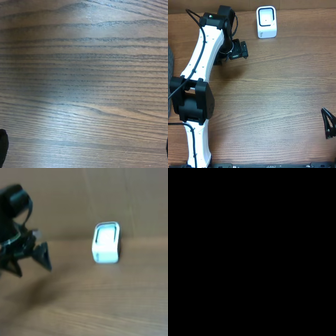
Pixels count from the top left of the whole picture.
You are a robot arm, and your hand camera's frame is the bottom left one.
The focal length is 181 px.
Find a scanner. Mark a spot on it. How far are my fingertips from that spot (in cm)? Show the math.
Where the fingertips would meet: pixel (84, 333), depth ≈ 9.5 cm
Scanner: pixel (107, 242), depth ≈ 61.8 cm
Ahead = object depth - fingertip depth = 61.8 - 9.5 = 52.3 cm
Right of the fingertips ≈ 7.5 cm
Down from the fingertips ≈ -11.9 cm
Total distance = √(ahead² + right² + down²) = √(52.3² + 7.5² + (-11.9)²) = 54.2 cm
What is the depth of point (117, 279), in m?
0.57
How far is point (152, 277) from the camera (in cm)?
52.9
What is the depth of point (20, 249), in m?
0.44
